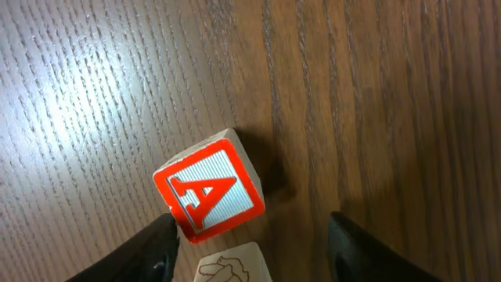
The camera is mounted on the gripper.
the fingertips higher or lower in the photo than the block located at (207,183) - lower
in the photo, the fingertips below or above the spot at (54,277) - above
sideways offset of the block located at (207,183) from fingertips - left by 1.3 cm
